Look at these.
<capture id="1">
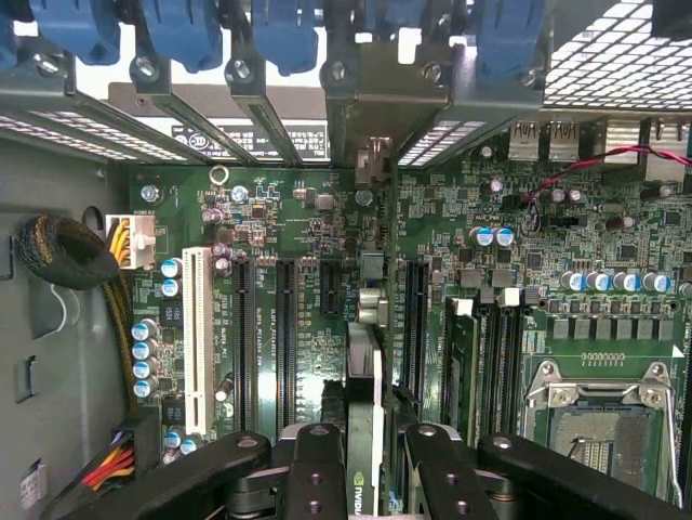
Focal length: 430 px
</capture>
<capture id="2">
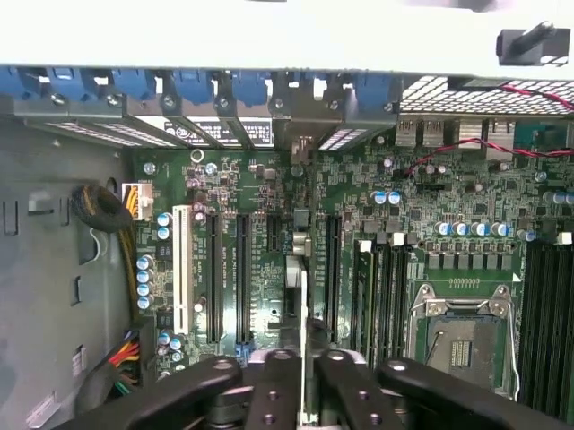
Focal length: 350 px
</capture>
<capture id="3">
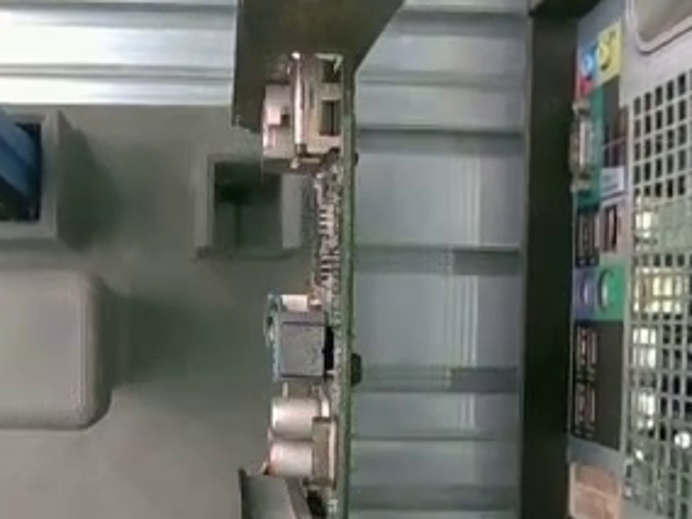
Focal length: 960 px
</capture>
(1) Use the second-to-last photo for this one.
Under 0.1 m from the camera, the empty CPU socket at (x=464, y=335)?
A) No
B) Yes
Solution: A
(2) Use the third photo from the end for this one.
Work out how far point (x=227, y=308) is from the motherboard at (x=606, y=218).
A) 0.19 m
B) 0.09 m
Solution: A
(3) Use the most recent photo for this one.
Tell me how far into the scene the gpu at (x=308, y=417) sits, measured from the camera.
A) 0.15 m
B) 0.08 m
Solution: A
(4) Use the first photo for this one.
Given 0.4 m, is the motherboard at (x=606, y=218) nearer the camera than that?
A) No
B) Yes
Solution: B
